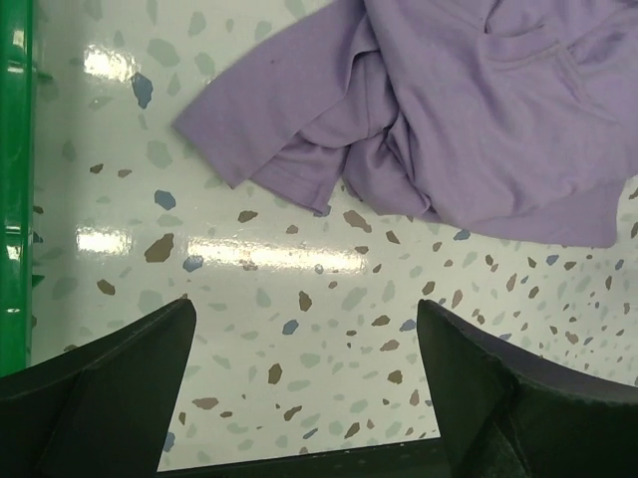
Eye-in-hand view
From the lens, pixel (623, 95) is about 40.6 centimeters away.
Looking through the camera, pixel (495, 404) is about 8.2 centimeters away.
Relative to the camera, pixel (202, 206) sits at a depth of 28.4 centimeters.
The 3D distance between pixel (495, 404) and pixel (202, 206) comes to 24.6 centimeters.
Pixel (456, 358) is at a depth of 10.5 centimeters.
